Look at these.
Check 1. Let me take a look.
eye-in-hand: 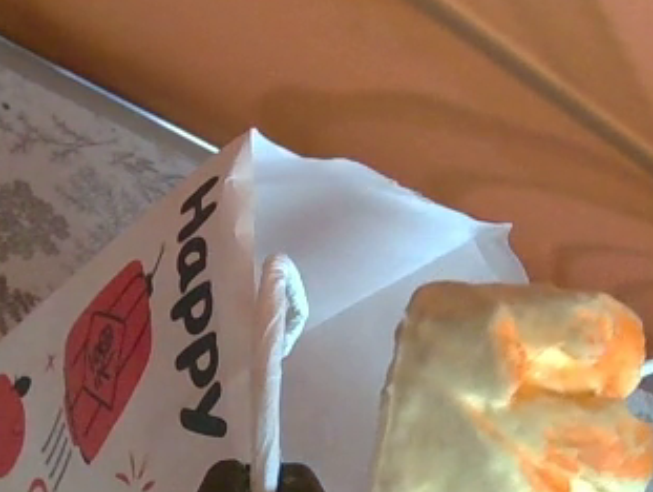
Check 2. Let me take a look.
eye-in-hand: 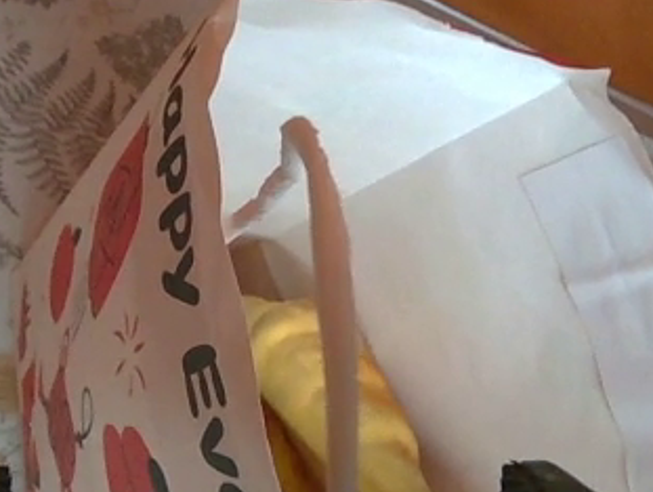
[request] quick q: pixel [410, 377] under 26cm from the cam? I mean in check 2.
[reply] No
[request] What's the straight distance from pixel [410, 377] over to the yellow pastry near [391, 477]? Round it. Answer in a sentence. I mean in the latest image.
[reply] The 3D distance between pixel [410, 377] and the yellow pastry near [391, 477] comes to 5cm.
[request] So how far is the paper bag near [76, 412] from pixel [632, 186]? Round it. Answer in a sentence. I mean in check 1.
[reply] The distance of the paper bag near [76, 412] from pixel [632, 186] is about 61cm.
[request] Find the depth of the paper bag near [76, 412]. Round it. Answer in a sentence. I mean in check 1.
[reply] The camera is separated from the paper bag near [76, 412] by 22cm.
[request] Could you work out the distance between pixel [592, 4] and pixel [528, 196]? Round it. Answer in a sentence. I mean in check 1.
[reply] Pixel [592, 4] and pixel [528, 196] are 20cm apart.
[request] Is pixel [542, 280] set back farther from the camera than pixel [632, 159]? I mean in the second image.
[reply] Yes
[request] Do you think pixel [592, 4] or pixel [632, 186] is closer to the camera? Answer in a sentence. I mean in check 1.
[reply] Between pixel [592, 4] and pixel [632, 186], the one more in the foreground is pixel [592, 4].
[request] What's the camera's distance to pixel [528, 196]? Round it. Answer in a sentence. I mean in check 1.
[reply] Pixel [528, 196] lies at roughly 73cm from the camera.
